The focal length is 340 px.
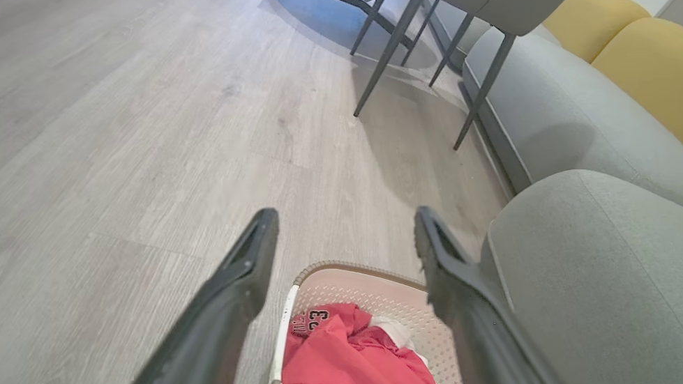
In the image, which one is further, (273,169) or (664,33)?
(664,33)

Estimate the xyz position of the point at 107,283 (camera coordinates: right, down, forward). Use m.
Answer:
(-0.353, 0.138, 0.522)

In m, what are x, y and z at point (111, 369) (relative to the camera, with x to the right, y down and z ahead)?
(-0.300, 0.231, 0.454)

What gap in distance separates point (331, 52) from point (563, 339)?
1.233 meters

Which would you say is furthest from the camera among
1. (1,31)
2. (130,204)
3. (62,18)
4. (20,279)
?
(62,18)

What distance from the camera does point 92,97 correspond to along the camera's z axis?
0.757 meters

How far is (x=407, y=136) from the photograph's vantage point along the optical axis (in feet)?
3.728

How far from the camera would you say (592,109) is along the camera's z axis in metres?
0.939

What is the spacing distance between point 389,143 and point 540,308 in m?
0.643

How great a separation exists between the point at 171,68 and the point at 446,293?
1041 mm

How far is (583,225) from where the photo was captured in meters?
0.544

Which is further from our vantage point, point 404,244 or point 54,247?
point 404,244

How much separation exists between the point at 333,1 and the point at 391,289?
176.3cm

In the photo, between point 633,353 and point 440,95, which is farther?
point 440,95

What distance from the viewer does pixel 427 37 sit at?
6.352 feet

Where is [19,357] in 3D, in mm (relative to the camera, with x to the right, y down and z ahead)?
(-403, 208, 427)

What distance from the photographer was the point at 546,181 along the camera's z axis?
65.0 centimetres

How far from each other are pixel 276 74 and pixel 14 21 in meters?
0.681

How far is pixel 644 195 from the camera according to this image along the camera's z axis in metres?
0.587

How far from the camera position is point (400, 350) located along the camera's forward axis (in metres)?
0.549

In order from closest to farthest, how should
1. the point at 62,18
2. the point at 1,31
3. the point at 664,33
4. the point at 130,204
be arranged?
1. the point at 130,204
2. the point at 1,31
3. the point at 62,18
4. the point at 664,33

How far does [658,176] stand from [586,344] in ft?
1.778

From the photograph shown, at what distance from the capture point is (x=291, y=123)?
954mm
